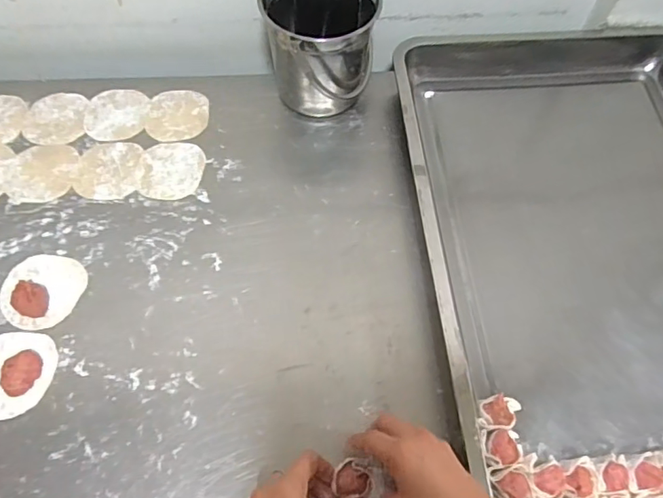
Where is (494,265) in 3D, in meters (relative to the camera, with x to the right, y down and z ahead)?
(0.181, 0.018, 0.578)

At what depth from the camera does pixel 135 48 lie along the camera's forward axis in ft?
2.265

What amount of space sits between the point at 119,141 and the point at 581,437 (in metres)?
0.601

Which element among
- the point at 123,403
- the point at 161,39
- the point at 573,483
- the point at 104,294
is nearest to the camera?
the point at 573,483

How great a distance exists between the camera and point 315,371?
20.40 inches

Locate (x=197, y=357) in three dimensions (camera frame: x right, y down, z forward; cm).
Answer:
(-13.4, 10.8, 52.0)

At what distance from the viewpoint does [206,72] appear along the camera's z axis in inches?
28.77

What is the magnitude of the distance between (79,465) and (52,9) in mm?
534

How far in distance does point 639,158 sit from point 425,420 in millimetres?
448

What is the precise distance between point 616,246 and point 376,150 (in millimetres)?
304

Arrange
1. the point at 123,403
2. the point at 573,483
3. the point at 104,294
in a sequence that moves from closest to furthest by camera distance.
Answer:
the point at 573,483
the point at 123,403
the point at 104,294

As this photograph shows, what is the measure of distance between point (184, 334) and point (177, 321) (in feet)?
0.056

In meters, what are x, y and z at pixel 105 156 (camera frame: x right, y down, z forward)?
(-0.272, -0.111, 0.627)

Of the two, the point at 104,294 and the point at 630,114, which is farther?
the point at 630,114

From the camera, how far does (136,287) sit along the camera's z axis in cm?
55.2

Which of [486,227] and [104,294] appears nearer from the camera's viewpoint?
[104,294]

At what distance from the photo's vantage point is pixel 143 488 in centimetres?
46.6

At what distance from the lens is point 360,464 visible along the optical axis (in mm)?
452

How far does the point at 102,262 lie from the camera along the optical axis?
1.854 ft

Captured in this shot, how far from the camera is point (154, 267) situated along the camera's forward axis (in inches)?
22.12

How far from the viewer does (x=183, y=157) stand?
630 mm

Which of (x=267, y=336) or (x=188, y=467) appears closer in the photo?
(x=188, y=467)

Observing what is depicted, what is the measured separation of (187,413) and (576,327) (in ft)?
1.353
